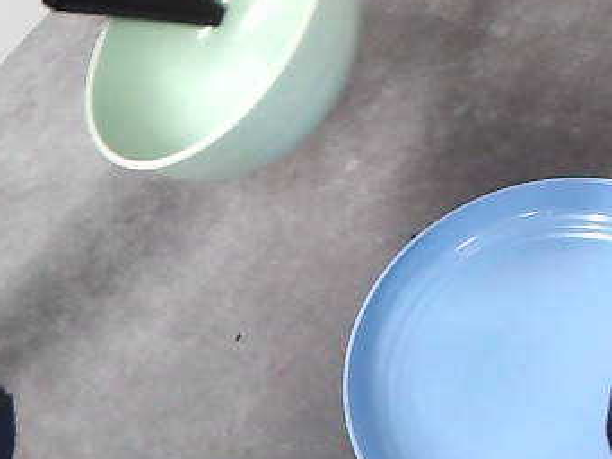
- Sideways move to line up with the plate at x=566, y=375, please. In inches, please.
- 4.7 in to the right
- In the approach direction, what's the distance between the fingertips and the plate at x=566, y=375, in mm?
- approximately 223 mm
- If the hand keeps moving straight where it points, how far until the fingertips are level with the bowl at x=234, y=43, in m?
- approximately 0.319 m
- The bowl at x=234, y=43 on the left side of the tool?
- yep
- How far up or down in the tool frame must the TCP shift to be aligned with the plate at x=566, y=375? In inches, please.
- 5.3 in down
